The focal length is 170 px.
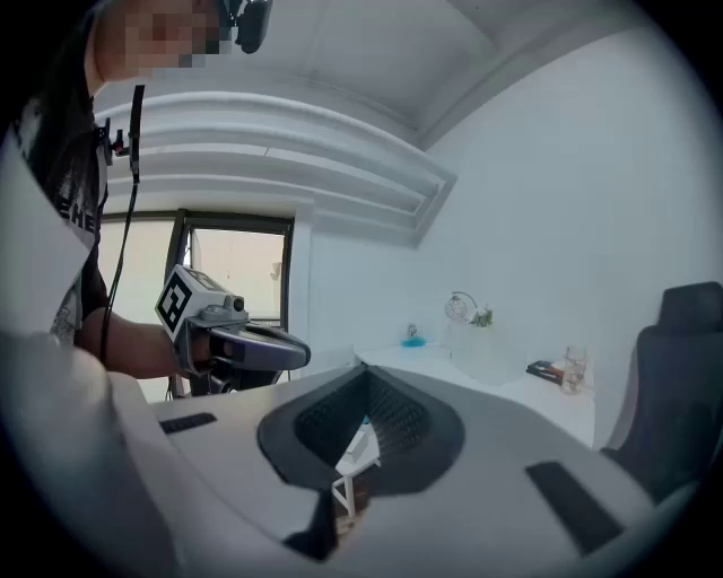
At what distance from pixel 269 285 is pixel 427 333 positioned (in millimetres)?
1286

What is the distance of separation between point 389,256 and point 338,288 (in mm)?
506

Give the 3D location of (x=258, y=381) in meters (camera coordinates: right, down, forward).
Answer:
(-0.134, 0.120, 0.177)

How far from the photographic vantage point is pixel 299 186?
3.532 feet

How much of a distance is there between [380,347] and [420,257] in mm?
822

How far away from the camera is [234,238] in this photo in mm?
1059

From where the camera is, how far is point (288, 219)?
47.55 inches

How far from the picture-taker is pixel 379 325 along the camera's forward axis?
1.25 metres

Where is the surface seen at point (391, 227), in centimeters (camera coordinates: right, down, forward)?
(23.0, -50.1, 141.8)

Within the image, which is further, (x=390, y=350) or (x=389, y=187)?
(x=389, y=187)

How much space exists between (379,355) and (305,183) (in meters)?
1.31

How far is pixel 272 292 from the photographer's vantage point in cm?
116.0

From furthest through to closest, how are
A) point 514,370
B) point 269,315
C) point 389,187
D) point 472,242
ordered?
point 389,187 → point 269,315 → point 472,242 → point 514,370

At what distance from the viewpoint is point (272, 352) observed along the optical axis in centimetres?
15.8

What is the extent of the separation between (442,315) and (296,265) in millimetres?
1077

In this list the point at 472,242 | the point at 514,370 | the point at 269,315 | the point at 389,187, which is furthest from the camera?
the point at 389,187

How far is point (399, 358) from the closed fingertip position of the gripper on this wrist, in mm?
999

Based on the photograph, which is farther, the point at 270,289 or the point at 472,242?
the point at 270,289

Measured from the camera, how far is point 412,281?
1.44 meters

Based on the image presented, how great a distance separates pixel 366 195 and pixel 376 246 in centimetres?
44.4

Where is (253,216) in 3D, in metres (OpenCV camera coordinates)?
(-0.840, -0.524, 1.103)

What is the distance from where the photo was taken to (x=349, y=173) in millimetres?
1120

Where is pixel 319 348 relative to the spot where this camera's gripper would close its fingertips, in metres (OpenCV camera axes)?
(-0.285, 0.351, 0.929)

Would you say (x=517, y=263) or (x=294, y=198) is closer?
(x=517, y=263)

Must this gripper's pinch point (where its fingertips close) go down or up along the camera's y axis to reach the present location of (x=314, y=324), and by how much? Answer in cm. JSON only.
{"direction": "down", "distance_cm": 19.7}

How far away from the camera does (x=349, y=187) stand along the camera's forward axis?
1.24m

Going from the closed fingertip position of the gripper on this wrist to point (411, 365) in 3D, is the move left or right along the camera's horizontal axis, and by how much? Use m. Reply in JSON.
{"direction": "right", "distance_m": 0.267}
